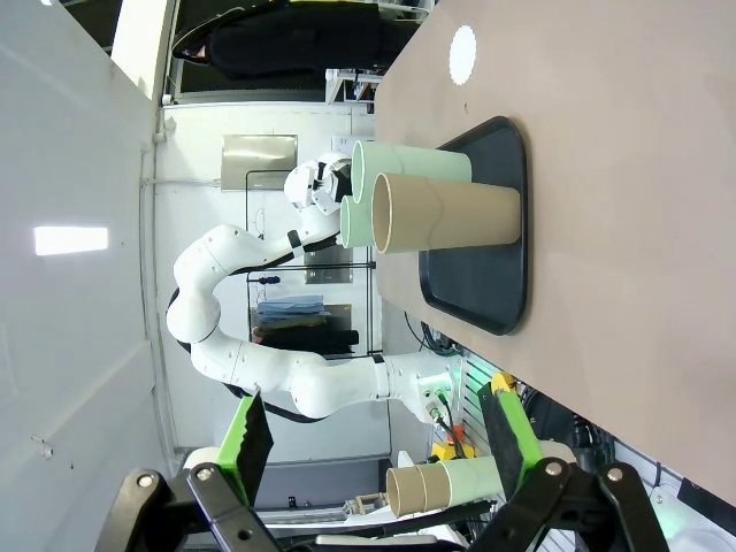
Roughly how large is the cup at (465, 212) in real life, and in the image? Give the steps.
True size ≈ 16.8 cm
Endpoints: (372, 212), (520, 212)
Size in pixels = 520 - 372 = 148 px
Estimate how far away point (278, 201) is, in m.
4.49
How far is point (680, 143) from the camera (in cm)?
22.7
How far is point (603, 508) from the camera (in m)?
0.09
